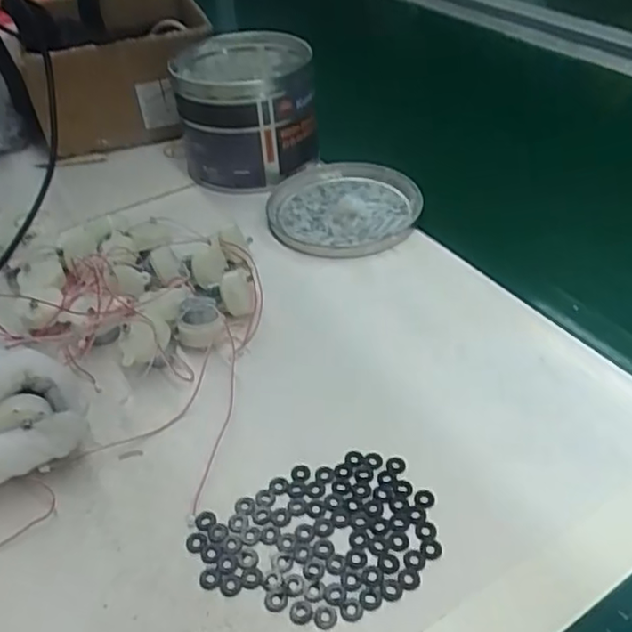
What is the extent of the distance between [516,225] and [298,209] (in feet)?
2.549

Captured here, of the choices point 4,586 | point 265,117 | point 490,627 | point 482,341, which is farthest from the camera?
point 265,117

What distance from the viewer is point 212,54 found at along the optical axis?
1.952 feet

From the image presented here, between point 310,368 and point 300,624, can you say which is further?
point 310,368

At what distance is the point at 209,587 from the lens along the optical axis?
12.10 inches

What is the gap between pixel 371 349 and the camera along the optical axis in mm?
426

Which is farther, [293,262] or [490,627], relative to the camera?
[293,262]

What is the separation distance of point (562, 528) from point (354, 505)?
105 mm

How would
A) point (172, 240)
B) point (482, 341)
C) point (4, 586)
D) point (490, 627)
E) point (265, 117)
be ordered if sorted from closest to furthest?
point (490, 627)
point (4, 586)
point (482, 341)
point (172, 240)
point (265, 117)

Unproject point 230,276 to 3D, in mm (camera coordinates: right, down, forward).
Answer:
(-60, -28, 447)

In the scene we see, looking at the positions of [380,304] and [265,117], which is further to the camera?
[265,117]

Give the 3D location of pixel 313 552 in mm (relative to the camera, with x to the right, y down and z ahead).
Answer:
(-1, 118, 317)

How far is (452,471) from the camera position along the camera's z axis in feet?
1.141

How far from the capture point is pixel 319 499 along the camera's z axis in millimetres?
340

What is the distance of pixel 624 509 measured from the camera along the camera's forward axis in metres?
0.327

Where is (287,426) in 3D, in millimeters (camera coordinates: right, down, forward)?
(-17, 66, 382)

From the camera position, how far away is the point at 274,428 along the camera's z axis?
382 millimetres

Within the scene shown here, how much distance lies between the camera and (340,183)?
583 mm

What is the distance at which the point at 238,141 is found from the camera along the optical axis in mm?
548

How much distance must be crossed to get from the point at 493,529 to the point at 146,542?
0.177 m

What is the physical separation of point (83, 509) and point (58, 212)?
0.320 metres

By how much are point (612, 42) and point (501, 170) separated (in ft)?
1.154

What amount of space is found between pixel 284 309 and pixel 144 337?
108 mm
